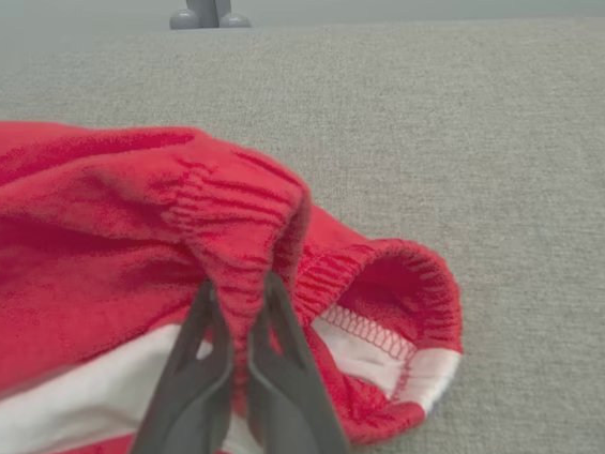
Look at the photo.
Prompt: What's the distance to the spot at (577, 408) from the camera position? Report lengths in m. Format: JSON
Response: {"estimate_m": 0.156}

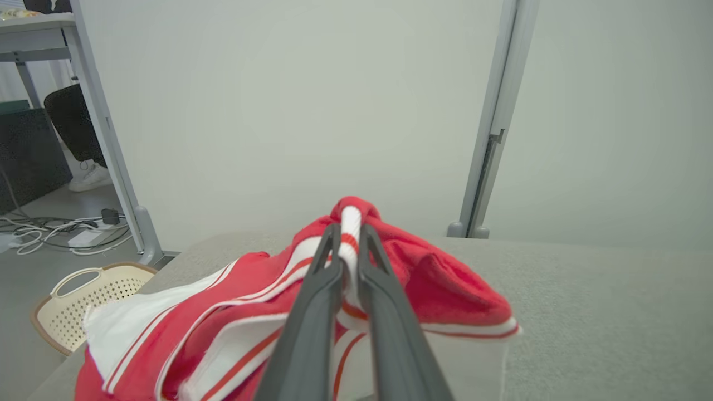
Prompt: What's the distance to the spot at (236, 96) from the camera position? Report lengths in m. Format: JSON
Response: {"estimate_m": 0.678}

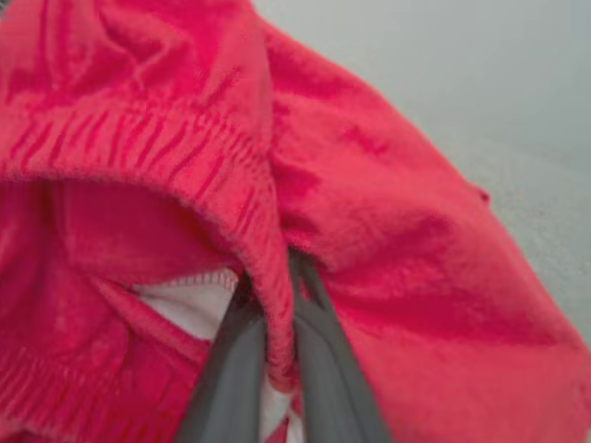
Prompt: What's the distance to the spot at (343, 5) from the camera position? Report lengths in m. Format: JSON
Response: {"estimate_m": 0.587}

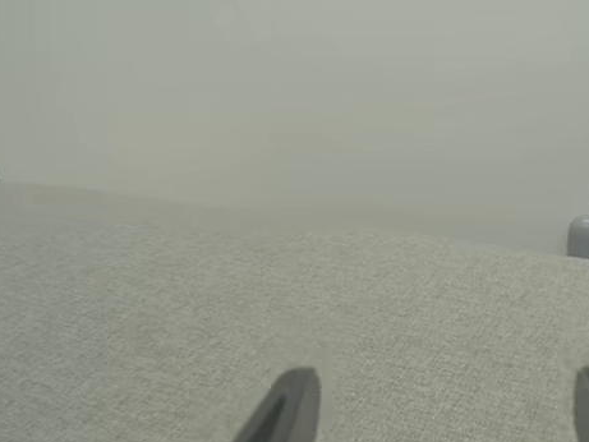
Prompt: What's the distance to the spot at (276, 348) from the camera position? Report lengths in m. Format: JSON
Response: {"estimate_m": 0.264}

